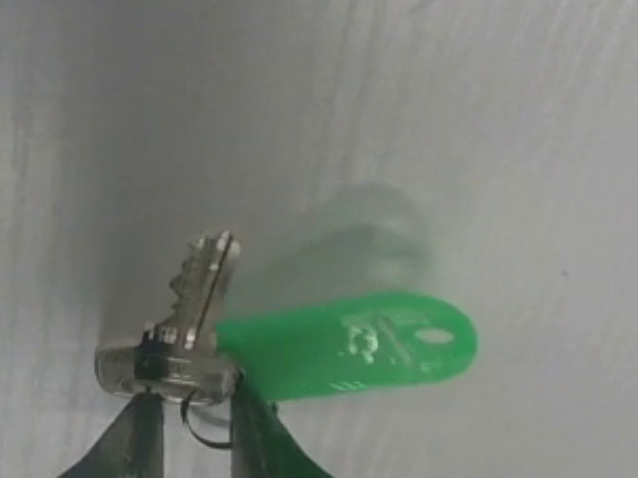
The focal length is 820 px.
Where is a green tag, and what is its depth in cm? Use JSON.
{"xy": [389, 338], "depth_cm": 13.2}
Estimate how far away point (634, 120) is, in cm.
12.8
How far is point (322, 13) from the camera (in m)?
0.118
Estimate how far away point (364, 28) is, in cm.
12.0
